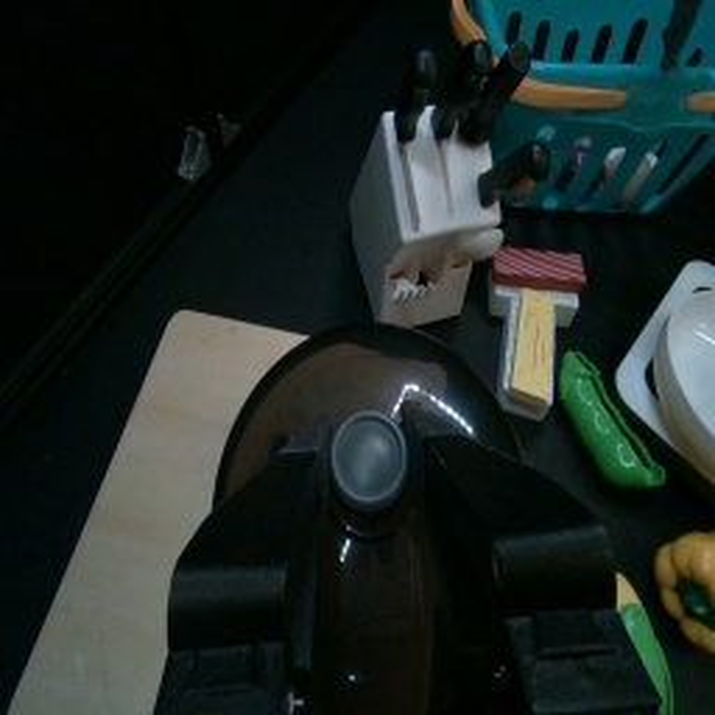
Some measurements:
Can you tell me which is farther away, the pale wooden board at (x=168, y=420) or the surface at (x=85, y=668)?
Probably the pale wooden board at (x=168, y=420).

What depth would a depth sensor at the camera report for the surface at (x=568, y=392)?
I'd say 312 millimeters.

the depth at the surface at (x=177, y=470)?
302 millimeters.

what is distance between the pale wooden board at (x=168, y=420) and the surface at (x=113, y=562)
Estimated: 79 millimeters.

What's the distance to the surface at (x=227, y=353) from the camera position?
342 millimeters, roughly.

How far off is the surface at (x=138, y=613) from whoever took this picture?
Somewhere near 265 millimeters.

